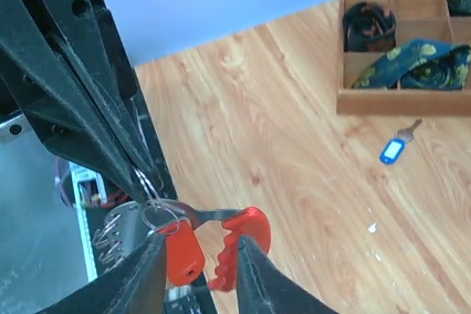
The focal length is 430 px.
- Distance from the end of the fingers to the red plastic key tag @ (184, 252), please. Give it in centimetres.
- 4.6 cm
